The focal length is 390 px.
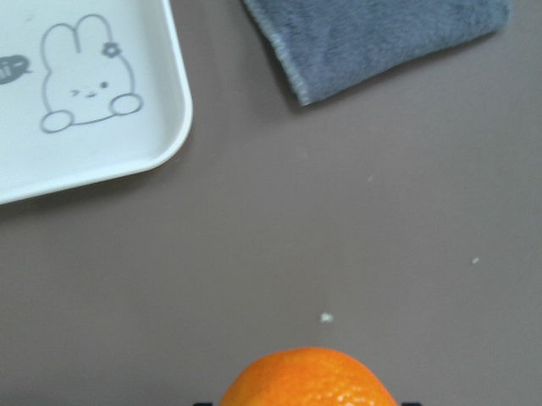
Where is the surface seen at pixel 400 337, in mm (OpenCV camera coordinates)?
(68, 73, 208)

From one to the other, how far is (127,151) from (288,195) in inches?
3.74

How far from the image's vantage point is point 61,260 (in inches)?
8.70

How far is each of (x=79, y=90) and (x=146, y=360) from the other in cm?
15.9

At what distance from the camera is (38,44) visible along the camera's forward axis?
232 mm

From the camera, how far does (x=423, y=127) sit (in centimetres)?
21.4

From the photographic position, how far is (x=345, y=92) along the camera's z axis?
8.65 inches

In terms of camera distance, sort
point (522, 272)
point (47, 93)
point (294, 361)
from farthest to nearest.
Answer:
point (47, 93)
point (522, 272)
point (294, 361)

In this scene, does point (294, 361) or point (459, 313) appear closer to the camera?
point (294, 361)

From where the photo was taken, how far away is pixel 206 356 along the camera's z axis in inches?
8.40

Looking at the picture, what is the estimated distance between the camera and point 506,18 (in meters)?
0.211

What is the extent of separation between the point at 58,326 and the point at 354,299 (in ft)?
0.542

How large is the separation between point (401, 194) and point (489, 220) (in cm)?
4.8

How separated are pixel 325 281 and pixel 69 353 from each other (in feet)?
0.484

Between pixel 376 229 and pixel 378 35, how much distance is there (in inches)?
4.18

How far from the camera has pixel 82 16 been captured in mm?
233

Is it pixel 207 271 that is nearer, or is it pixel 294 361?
pixel 294 361

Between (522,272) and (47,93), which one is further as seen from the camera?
(47,93)

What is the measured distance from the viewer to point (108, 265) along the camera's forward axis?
219 millimetres

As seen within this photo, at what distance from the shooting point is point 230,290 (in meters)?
0.215

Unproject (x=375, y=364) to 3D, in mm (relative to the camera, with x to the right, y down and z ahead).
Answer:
(55, 87, 208)

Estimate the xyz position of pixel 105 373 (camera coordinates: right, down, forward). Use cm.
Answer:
(-9.2, 9.5, 21.6)

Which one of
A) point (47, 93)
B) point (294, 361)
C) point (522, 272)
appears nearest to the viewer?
point (294, 361)
